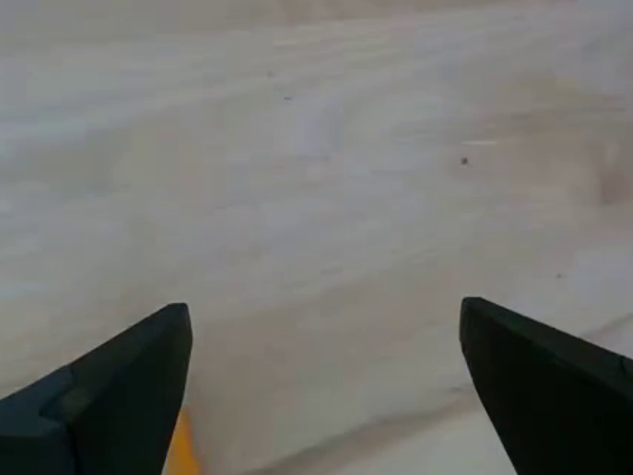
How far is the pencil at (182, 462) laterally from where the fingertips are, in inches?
Left by 1.5 inches.

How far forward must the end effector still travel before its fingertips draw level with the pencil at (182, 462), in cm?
Approximately 1.2 centimetres.

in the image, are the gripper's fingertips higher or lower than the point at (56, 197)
Lower.

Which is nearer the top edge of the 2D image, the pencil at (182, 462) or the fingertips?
The fingertips.

